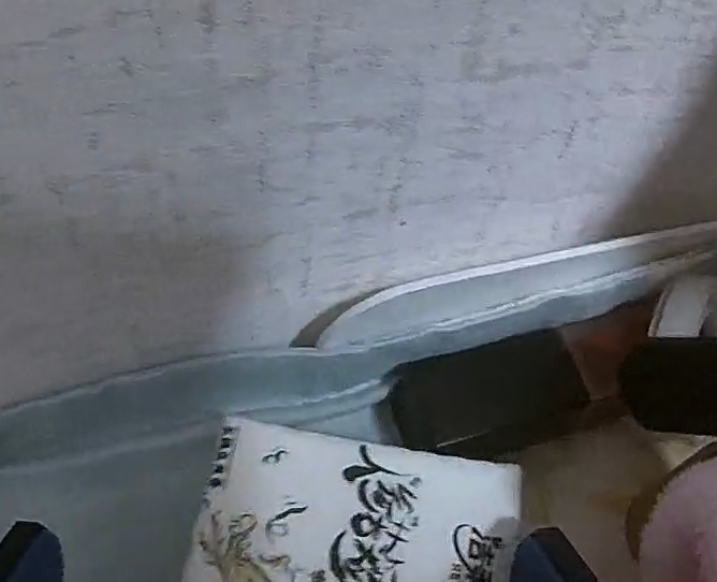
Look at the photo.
Is the separation between the surface at (544, 309) and the camera under 40 cm? Return a boolean.
true

Does the camera see the surface at (152, 514) at a greater distance than the surface at (586, 441)? Return a boolean.
false

Say how far the surface at (632, 503) is from the surface at (586, 441). (Unit: cm) Use a full sentence.
The distance separating the surface at (632, 503) and the surface at (586, 441) is roughly 2.0 cm.

camera to the surface at (578, 446) distance pls
(Unit: cm) Use a full sentence.
In this image, the depth of the surface at (578, 446) is roughly 15.5 cm.

From the camera, how far is the surface at (126, 402)? (Unit: cm) Use a full sentence.
The camera sees the surface at (126, 402) at a depth of 14.2 cm.

What's the range from the camera to the surface at (632, 503)? (Unit: cm) Use a full sentence.
From the lens, the surface at (632, 503) is about 14.5 cm away.

does the surface at (49, 425) exceed 20 cm in distance from the camera
Return a boolean.
false

